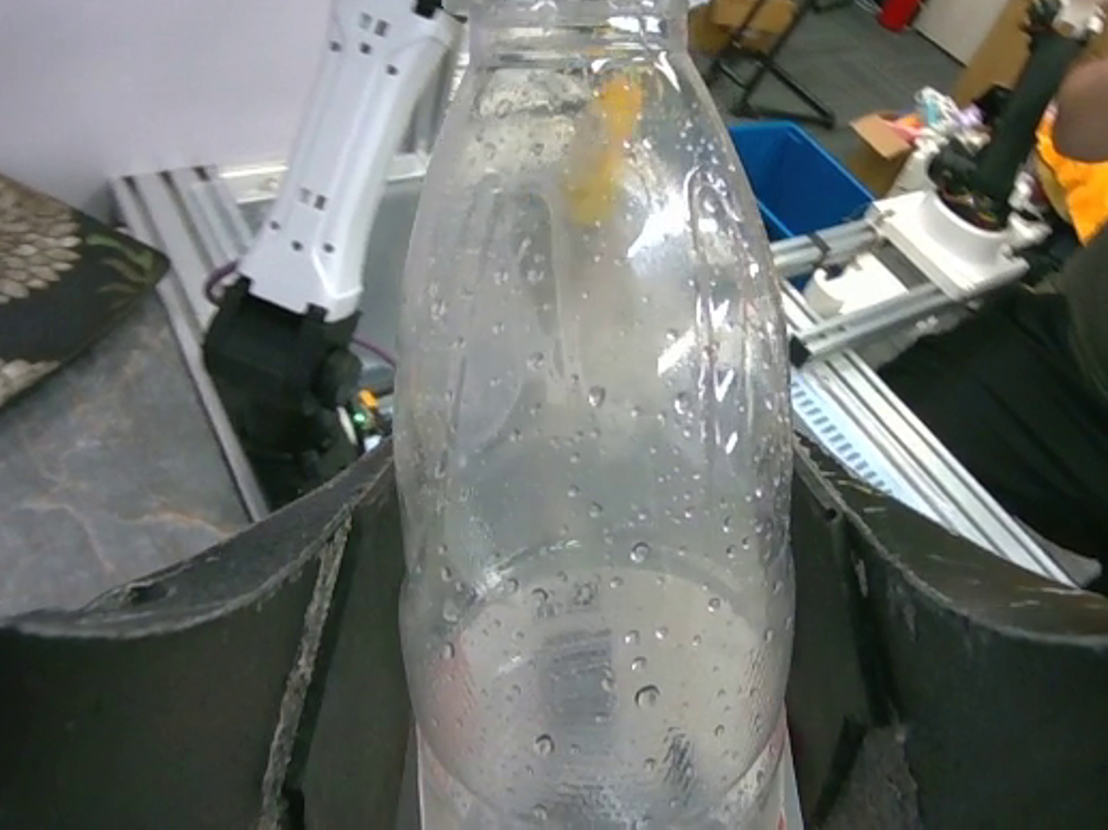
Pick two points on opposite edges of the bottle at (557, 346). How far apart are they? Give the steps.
Actual size ≈ 4.7 cm
Endpoints: (402, 350), (785, 341)
Apparent size = √((785 − 402)² + (350 − 341)²) = 383 px
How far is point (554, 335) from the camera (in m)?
0.091
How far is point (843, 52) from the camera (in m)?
3.597
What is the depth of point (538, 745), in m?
0.096
